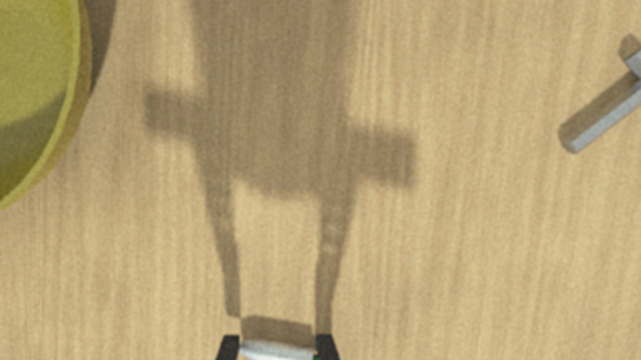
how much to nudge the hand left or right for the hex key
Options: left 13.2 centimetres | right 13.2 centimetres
right 13.2 centimetres
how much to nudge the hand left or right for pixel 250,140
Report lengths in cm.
Left 1.3 centimetres
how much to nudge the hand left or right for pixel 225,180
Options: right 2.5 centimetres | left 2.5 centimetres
left 2.5 centimetres
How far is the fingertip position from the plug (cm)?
0.7 centimetres
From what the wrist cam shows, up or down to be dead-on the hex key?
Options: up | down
up
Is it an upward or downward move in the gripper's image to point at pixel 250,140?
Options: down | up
up
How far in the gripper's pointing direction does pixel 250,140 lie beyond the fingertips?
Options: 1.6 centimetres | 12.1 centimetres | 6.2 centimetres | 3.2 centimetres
1.6 centimetres
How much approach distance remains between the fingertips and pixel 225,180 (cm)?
1.7 centimetres
